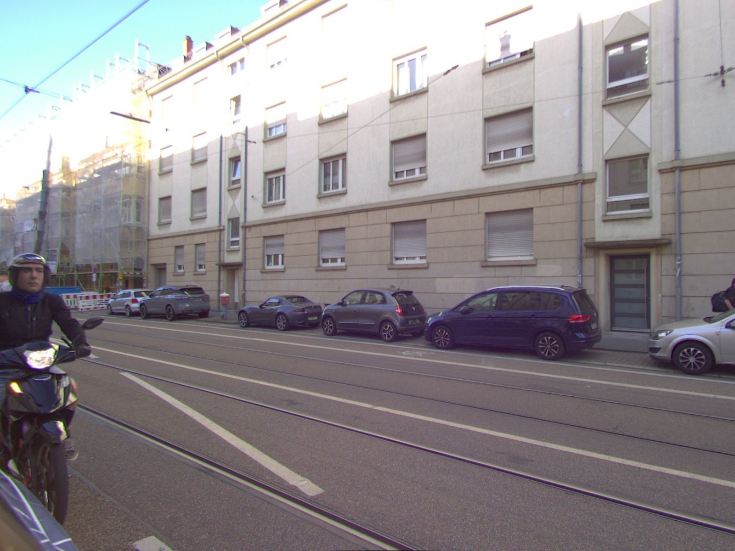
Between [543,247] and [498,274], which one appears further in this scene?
[498,274]

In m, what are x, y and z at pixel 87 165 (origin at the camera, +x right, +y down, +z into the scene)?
(-20.46, -7.83, 34.56)

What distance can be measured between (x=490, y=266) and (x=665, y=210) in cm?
527

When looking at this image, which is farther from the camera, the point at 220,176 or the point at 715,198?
the point at 220,176

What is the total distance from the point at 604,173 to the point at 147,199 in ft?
95.2

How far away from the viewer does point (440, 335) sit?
11.9 meters

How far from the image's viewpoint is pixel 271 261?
24052 mm

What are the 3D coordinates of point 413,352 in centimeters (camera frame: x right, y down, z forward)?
(112, 180, 1100)

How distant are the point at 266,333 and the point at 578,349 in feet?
34.9

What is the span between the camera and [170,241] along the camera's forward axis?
29.9 m

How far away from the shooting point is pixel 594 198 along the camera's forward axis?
13.2 metres

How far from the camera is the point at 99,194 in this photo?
108 feet

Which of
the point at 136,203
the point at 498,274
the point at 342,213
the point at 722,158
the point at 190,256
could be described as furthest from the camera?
the point at 136,203

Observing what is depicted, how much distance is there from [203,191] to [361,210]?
13188 mm

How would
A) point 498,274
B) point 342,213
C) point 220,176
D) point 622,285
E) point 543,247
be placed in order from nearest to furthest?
point 622,285 < point 543,247 < point 498,274 < point 342,213 < point 220,176

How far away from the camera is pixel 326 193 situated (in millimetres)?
20987

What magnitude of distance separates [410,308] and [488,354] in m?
3.13

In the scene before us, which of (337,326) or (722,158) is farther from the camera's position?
(337,326)

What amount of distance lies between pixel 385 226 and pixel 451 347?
7.67 m

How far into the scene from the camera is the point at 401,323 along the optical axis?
13211 millimetres

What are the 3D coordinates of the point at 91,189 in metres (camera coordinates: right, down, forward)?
(-19.76, -5.97, 33.80)

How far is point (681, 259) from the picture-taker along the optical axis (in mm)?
11699

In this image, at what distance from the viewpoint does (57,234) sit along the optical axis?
38.3 meters
